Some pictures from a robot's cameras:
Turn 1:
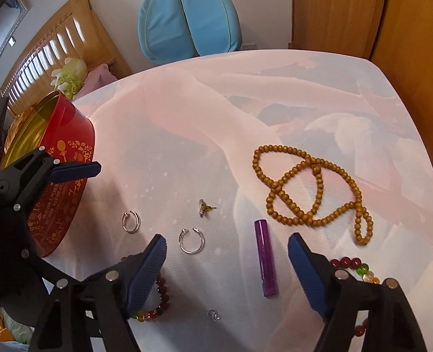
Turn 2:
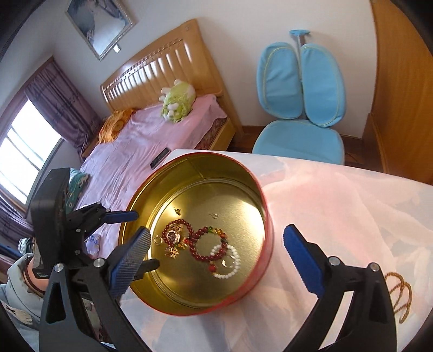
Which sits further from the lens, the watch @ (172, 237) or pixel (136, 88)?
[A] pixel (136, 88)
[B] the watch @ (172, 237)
A
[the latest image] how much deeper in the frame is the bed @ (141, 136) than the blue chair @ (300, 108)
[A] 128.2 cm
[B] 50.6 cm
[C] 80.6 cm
B
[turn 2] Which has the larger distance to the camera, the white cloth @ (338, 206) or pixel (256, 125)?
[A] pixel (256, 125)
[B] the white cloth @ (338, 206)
A
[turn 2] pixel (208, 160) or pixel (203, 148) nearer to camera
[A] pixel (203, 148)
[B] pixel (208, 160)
B
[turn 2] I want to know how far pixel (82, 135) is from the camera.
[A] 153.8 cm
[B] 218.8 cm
B
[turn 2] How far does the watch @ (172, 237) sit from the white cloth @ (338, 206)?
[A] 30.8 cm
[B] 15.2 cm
A
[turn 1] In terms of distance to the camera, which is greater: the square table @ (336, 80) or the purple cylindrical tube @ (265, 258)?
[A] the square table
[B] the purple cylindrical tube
A
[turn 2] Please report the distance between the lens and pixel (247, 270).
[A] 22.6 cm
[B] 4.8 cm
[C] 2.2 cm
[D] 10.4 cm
A
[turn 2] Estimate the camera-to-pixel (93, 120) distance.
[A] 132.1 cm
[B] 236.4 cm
B
